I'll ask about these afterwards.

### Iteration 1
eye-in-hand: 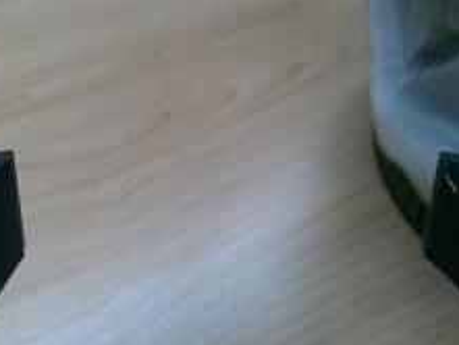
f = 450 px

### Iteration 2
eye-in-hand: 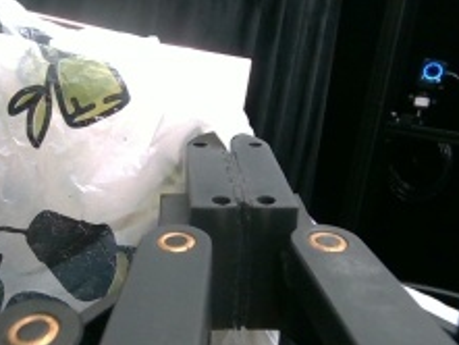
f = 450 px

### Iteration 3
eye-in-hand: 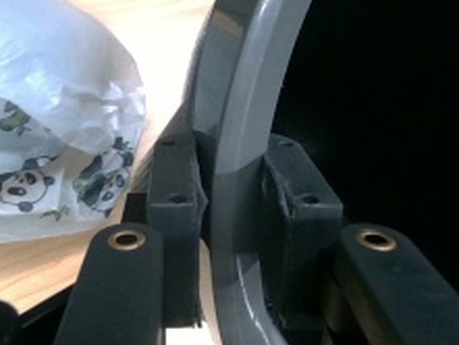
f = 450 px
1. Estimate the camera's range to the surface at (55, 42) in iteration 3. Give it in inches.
Approximately 10.3 inches.
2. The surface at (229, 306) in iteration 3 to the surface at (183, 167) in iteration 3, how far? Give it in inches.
Approximately 1.2 inches.
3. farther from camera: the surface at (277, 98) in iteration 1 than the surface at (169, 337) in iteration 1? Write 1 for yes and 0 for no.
1
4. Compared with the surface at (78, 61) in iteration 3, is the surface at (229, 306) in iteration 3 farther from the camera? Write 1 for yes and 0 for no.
0
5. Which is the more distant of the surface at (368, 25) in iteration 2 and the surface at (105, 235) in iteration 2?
The surface at (368, 25) in iteration 2.
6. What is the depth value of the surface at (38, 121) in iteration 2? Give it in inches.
Approximately 4.5 inches.
